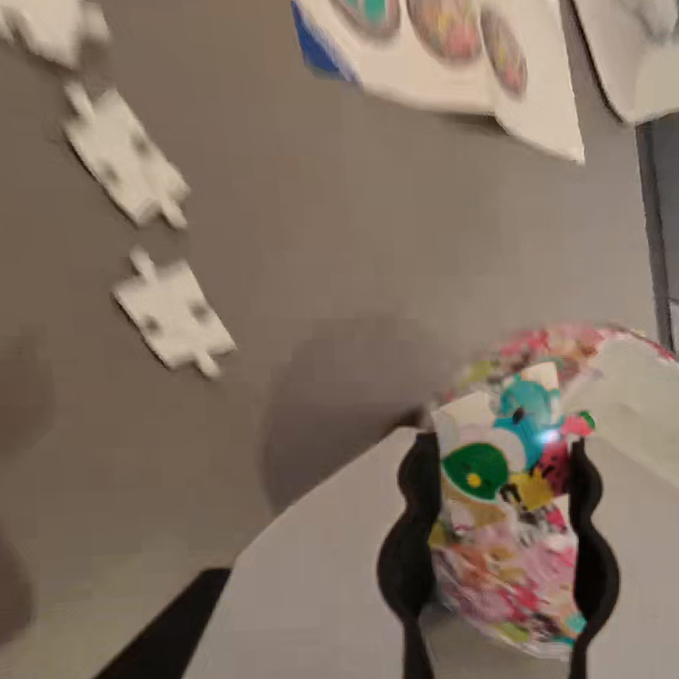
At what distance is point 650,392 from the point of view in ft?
0.72

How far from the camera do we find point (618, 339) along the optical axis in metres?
0.23

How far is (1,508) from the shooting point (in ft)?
0.69

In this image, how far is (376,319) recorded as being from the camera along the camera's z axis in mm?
310

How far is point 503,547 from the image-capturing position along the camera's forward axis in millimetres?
201
